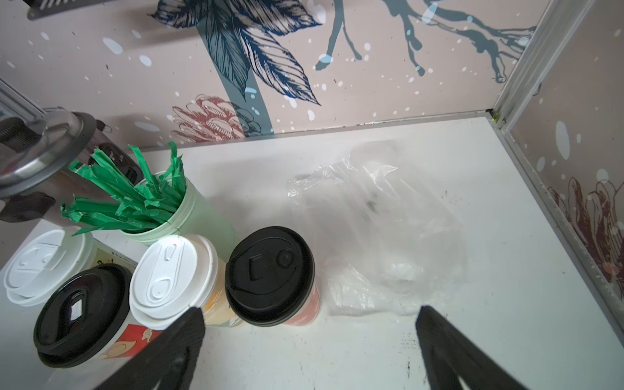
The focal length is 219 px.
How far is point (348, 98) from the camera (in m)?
0.54
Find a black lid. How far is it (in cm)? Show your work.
Pixel: (270, 275)
Edges: (225, 277), (314, 275)
Apparent size = sqrt((314 - 225)**2 + (277 - 275)**2) = 89 px
Real size ~ 8.3 cm
Depth = focal length * real size / apparent size = 219 * 8.3 / 89 = 20.4 cm
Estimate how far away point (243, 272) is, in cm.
20.5
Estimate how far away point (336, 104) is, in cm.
55.2
